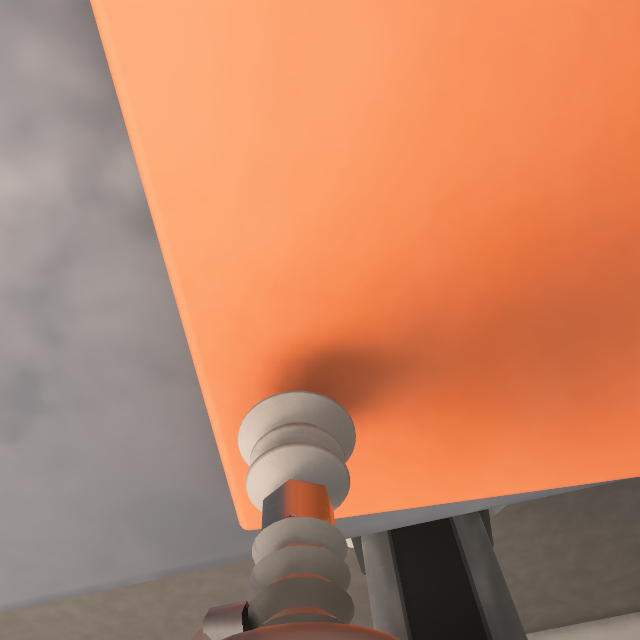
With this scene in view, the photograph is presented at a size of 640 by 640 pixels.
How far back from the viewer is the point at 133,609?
4.734ft

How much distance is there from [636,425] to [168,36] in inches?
5.45

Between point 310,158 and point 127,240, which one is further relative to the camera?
point 127,240

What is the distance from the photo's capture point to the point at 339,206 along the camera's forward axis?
11.5 cm

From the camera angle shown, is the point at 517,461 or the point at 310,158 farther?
the point at 517,461

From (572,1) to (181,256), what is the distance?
85 mm

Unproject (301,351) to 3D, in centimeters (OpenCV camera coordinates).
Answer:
(-0.4, 0.7, 13.0)

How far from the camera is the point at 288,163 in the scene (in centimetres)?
11.0

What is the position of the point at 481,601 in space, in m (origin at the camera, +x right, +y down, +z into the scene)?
(0.226, 0.393, 0.806)

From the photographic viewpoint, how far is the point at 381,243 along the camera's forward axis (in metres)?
0.119

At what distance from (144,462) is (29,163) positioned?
0.284 ft

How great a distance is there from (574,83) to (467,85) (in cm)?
2.0

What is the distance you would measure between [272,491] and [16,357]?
8.3cm

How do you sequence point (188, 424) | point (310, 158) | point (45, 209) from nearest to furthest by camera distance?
point (310, 158) < point (45, 209) < point (188, 424)

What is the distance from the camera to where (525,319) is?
13.0 cm

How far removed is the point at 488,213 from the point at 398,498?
79mm

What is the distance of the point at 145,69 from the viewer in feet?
0.332

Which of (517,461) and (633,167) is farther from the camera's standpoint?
(517,461)

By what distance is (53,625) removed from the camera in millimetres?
1456

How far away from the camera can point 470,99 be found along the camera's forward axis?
0.106 meters

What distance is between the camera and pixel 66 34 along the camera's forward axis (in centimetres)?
11.4

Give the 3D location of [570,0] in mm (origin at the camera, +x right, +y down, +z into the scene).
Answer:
(43, -55, 100)

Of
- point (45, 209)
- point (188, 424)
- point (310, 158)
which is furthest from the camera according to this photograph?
point (188, 424)
